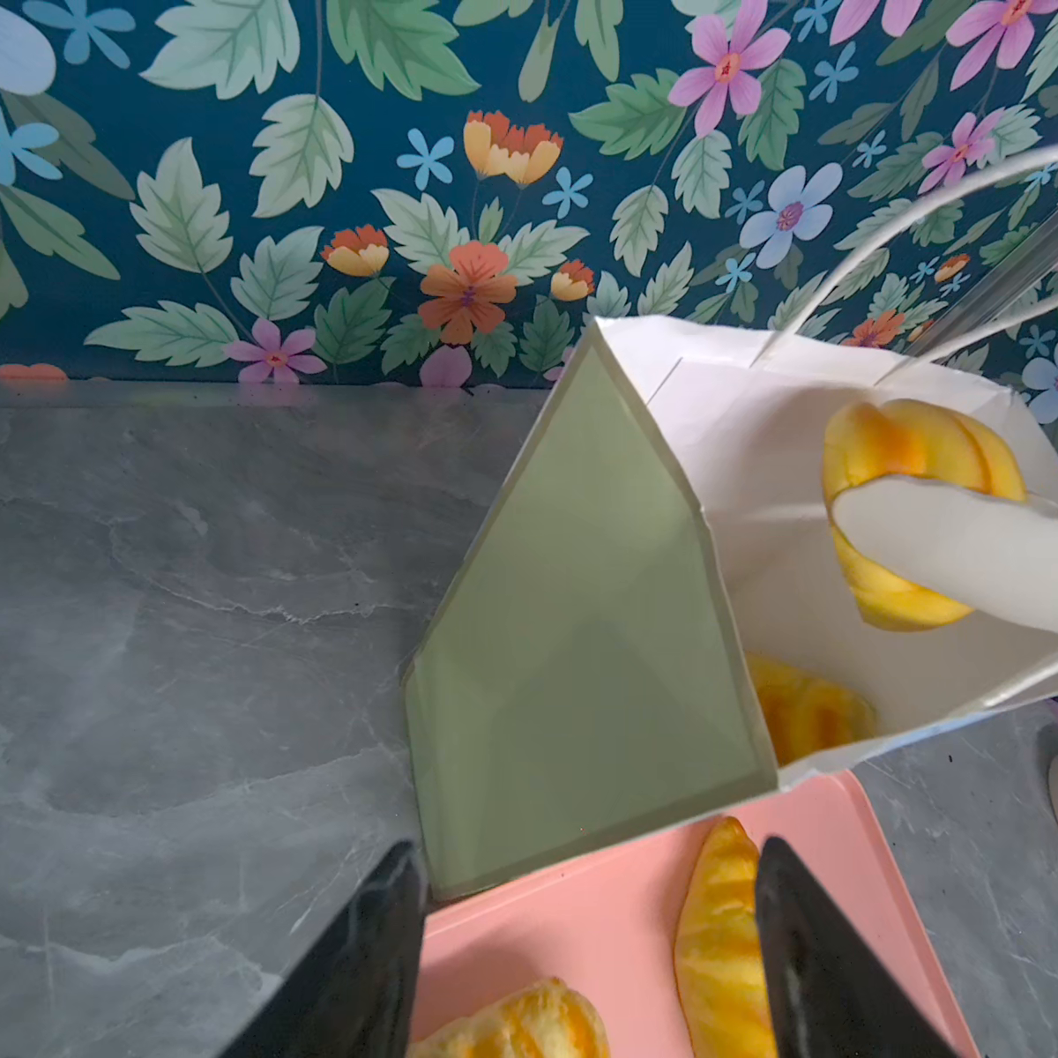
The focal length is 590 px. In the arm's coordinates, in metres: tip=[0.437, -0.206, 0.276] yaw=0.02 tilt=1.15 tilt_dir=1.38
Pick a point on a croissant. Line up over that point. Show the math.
Croissant: pixel (918, 457)
Spot straight below the gripper: (358, 966)
Offset right in the picture ≈ 0.099 m
Offset up in the picture ≈ 0.107 m
Picture right, in the arm's axes = (cos(yaw), sin(yaw)) = (cos(0.02), sin(0.02)) = (1.000, 0.020)
Picture up, in the arm's axes = (-sin(yaw), cos(yaw)) = (-0.020, 1.000)
Move = offset right · picture right + offset up · picture up = 0.099 · (1.000, 0.020) + 0.107 · (-0.020, 1.000) = (0.097, 0.109) m
Goal = tip + move = (0.437, -0.206) + (0.097, 0.109) = (0.534, -0.097) m
Length of the move = √(0.097² + 0.109²) = 0.146 m
Lined up to begin with (within 0.02 m)? 0.146 ≥ 0.02, so no
